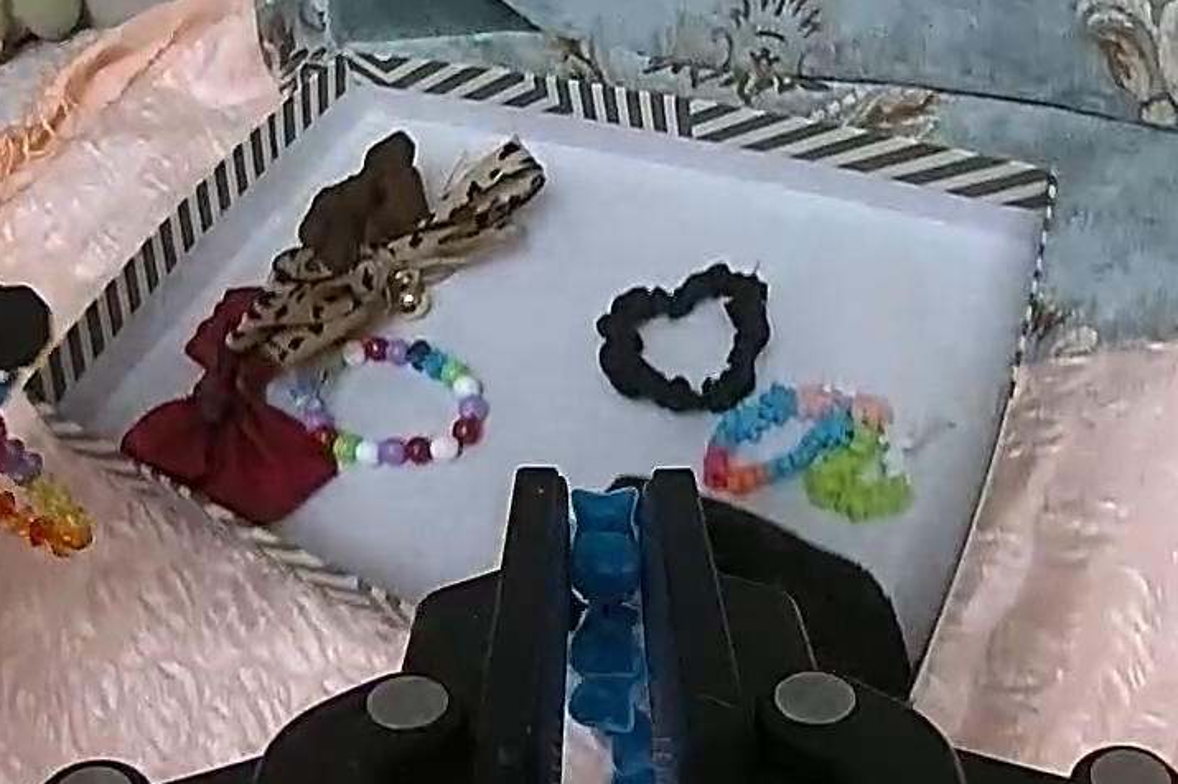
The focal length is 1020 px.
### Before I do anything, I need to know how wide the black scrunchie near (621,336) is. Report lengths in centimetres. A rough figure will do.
~6 cm

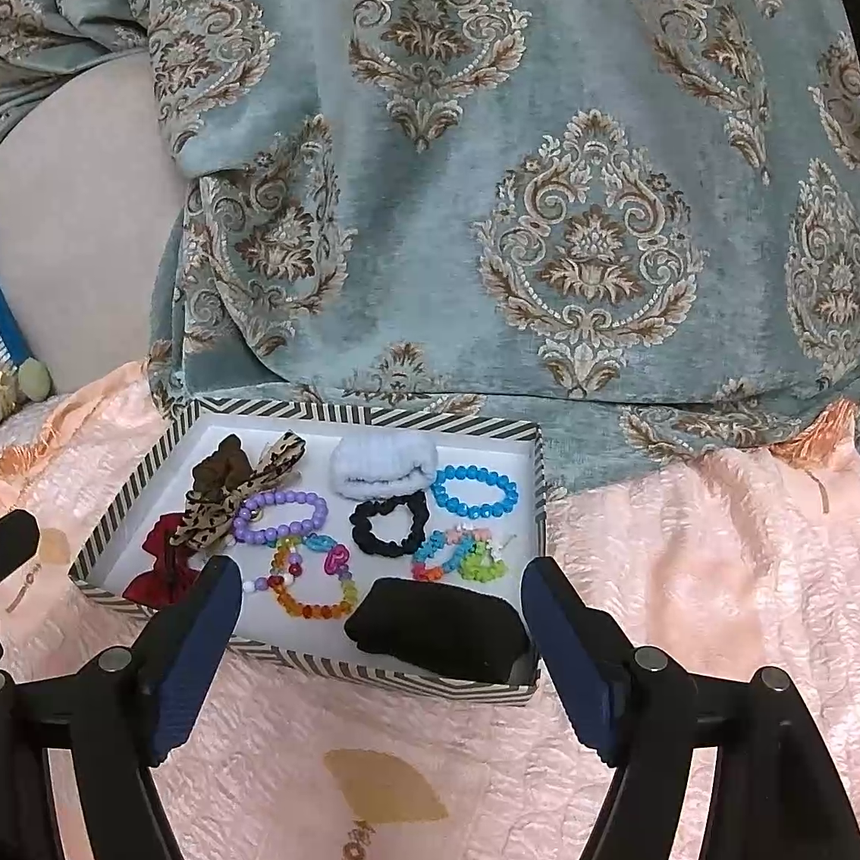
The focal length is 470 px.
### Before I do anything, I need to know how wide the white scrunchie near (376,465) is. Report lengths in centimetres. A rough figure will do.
~6 cm

